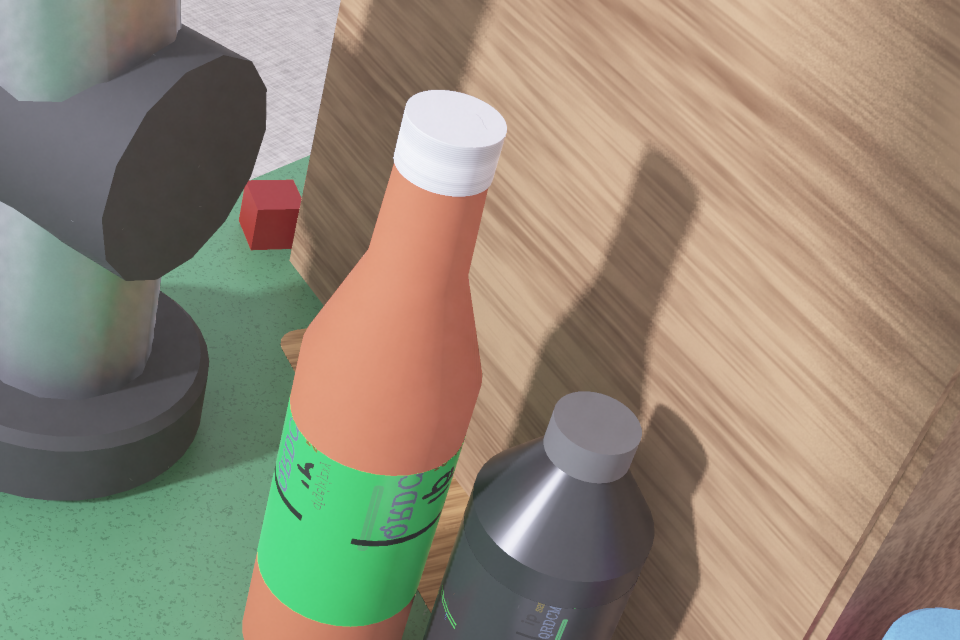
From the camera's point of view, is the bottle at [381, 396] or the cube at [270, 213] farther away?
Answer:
cube
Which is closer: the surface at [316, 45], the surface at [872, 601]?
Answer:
surface at [872, 601]
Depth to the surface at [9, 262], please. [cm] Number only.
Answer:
54.8
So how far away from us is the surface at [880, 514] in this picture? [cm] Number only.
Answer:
45.6
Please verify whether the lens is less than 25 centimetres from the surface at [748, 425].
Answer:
No.
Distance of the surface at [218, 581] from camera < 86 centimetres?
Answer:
Yes.
